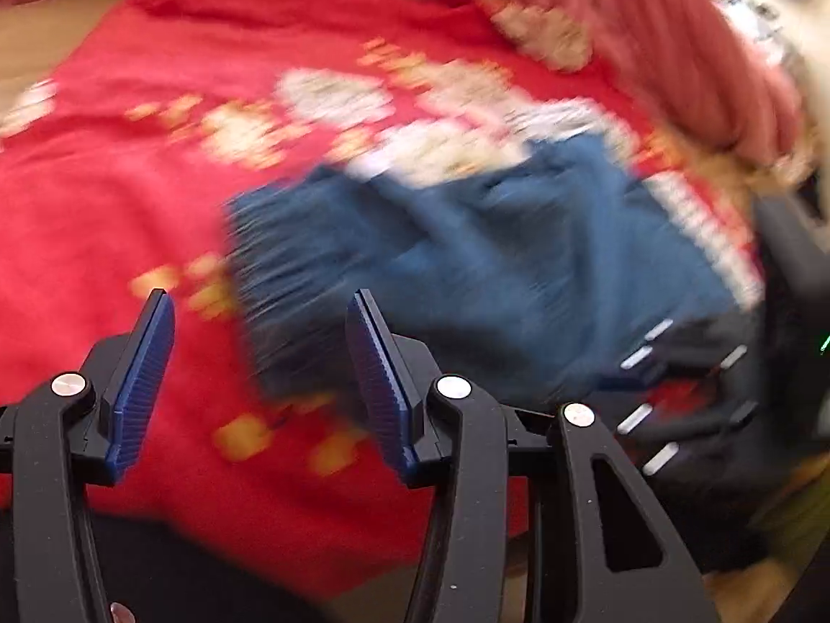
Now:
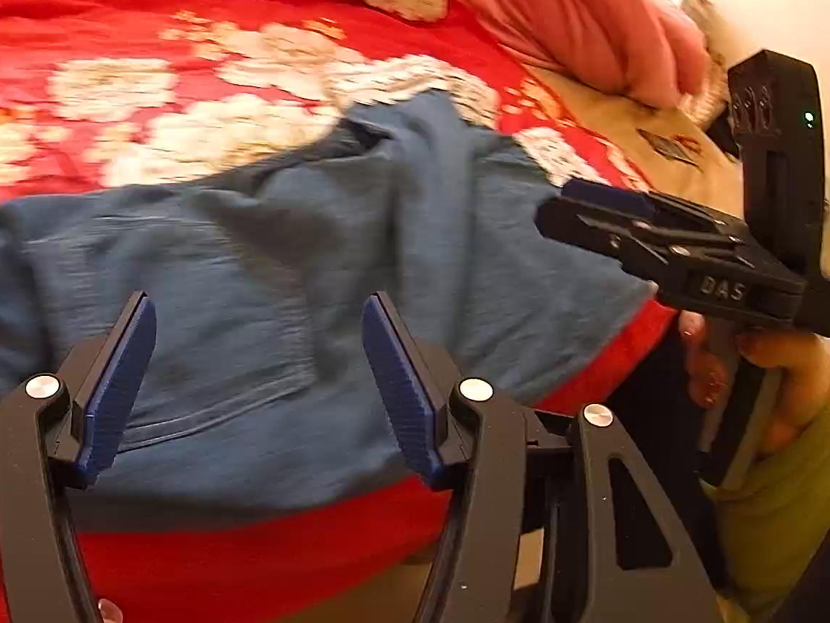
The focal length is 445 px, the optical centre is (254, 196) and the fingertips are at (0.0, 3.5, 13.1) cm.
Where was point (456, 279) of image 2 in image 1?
[614, 289]
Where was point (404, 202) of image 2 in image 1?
[580, 221]
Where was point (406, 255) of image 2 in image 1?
[583, 265]
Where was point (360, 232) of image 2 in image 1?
[554, 241]
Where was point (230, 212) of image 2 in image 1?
[472, 211]
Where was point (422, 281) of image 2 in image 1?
[593, 289]
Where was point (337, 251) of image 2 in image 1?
[538, 255]
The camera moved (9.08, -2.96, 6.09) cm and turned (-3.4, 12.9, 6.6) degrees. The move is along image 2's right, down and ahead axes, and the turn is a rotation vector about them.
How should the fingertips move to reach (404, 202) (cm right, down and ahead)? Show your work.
Same point in image 1: (580, 221)
Lens distortion: too large to triangulate
Depth by eye ≈ 25.0 cm
Right of the camera ≈ 8.7 cm
Down from the camera ≈ 0.3 cm
Offset = (right, down, depth) − fingertips = (8.7, 0.3, 25.0) − (0.0, 3.5, 13.1) = (8.7, -3.2, 11.9) cm
Between the fingers? no
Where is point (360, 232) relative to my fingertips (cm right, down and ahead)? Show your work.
Same point in image 1: (554, 241)
Lens distortion: too large to triangulate
Depth by eye ≈ 22.4 cm
Right of the camera = (x − centre x) × depth ÷ focal length = (360 − 254) × 22.4 ÷ 445 = 5.3 cm
Down from the camera = (y − centre y) × depth ÷ focal length = (232 − 196) × 22.4 ÷ 445 = 1.8 cm
Offset = (right, down, depth) − fingertips = (5.3, 1.8, 22.4) − (0.0, 3.5, 13.1) = (5.3, -1.7, 9.3) cm
Between the fingers? no
